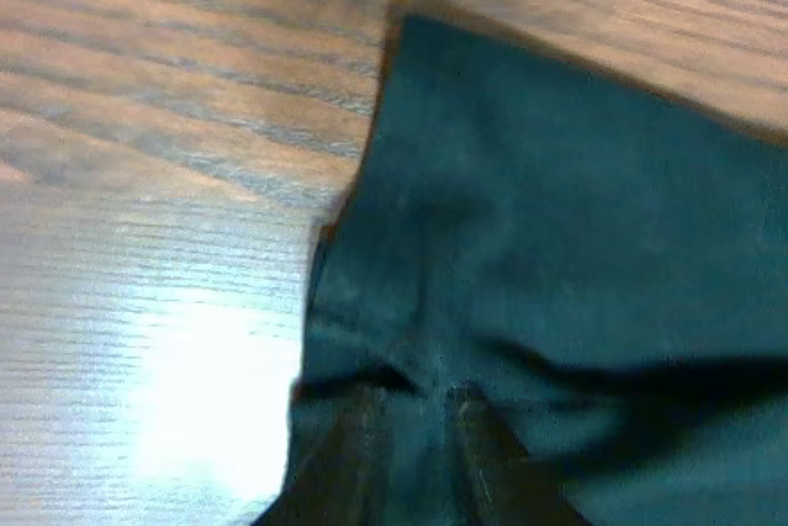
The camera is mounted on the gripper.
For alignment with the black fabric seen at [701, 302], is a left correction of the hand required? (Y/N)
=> N
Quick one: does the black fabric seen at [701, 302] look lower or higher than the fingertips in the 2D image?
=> In the 2D image, the black fabric seen at [701, 302] appears higher than the fingertips.
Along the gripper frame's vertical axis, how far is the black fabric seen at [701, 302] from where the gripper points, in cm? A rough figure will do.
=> You'd move 7 cm down.
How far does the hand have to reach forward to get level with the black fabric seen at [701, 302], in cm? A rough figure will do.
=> That'd be 12 cm.
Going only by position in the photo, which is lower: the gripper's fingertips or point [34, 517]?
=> Point [34, 517] is lower in the photo.
